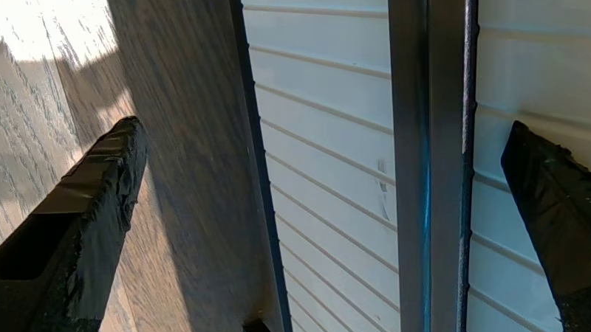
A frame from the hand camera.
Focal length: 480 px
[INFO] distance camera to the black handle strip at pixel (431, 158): 14.0 cm.
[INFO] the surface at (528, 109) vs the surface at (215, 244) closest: The surface at (528, 109).
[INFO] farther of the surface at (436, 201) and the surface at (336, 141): The surface at (336, 141).
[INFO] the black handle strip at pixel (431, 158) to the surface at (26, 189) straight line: 29.5 cm.
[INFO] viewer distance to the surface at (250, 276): 45.2 cm.
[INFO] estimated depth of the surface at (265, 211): 30.3 cm.
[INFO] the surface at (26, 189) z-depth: 32.8 cm.
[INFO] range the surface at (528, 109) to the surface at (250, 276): 36.8 cm.
